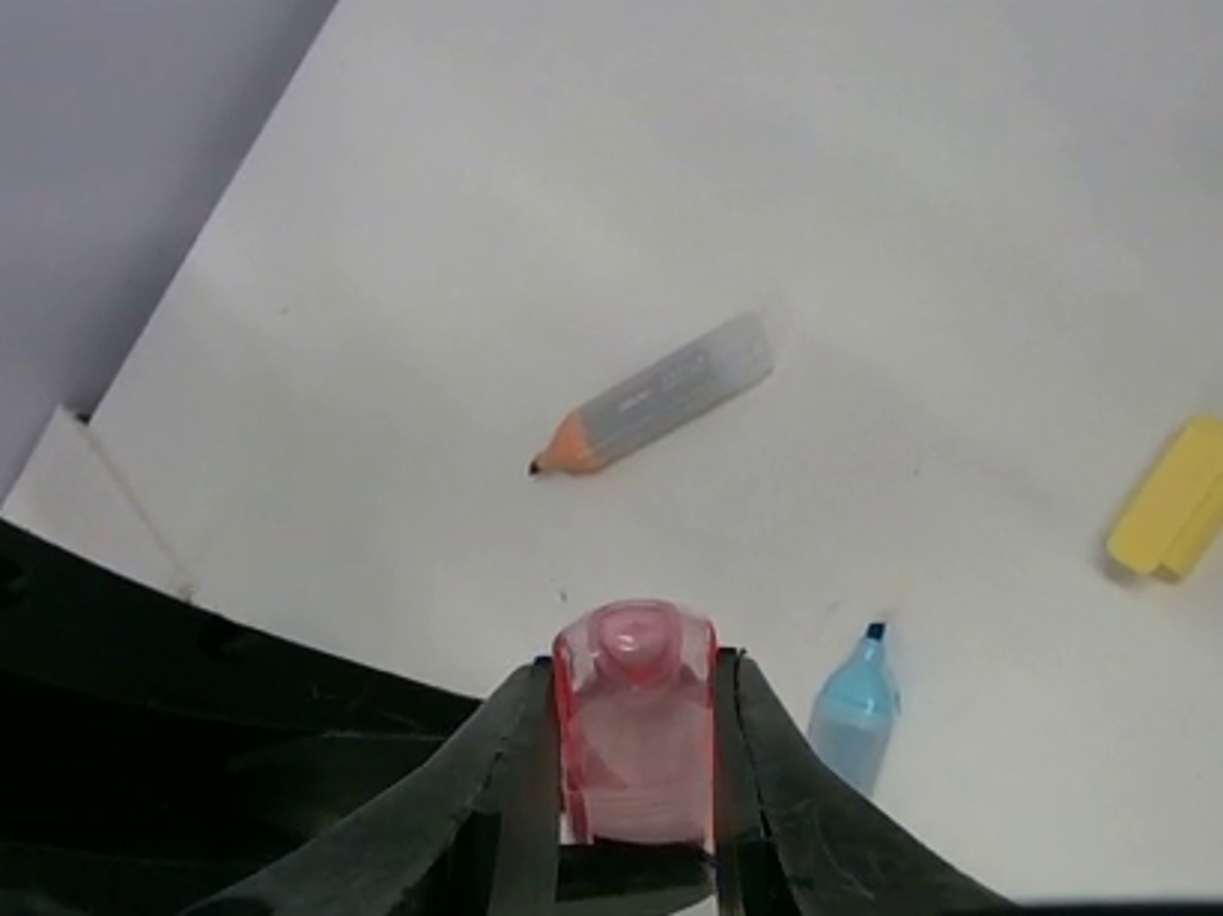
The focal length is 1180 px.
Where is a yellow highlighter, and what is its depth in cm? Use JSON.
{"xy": [1206, 466], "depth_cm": 30.1}
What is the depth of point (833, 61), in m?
0.412
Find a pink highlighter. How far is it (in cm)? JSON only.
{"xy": [630, 660], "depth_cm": 14.3}
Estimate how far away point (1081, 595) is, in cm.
32.5
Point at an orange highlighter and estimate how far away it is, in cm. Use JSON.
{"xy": [729, 356], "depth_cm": 39.8}
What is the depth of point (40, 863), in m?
0.140
